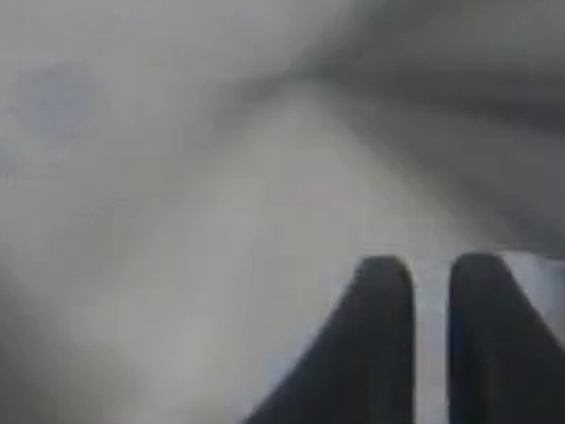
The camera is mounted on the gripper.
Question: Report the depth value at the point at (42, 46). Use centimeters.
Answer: 19 cm

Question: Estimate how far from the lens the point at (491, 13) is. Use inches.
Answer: 7 in

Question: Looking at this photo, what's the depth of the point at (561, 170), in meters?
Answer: 0.18 m

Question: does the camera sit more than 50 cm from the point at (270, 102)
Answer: Nope

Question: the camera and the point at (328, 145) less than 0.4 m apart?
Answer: Yep

